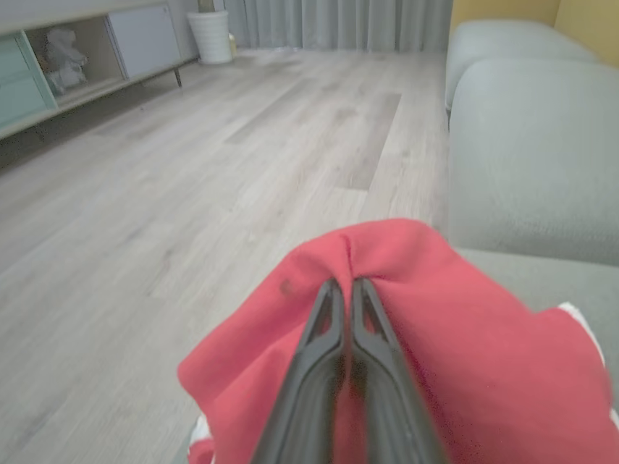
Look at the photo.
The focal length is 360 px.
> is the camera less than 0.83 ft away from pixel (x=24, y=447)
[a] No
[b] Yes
a
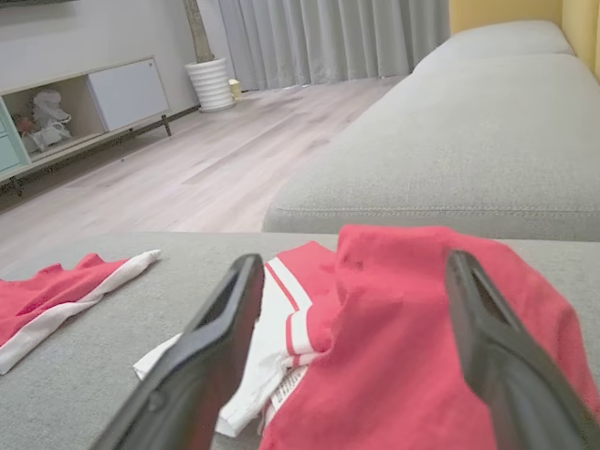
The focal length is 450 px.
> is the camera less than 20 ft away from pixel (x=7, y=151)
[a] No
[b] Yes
b
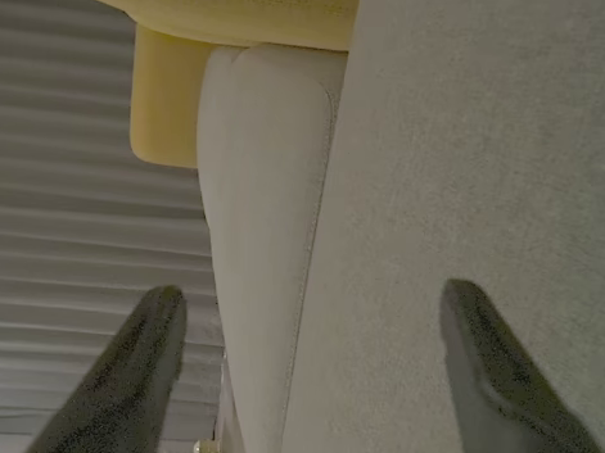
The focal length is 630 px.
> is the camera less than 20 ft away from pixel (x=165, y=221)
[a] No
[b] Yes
b
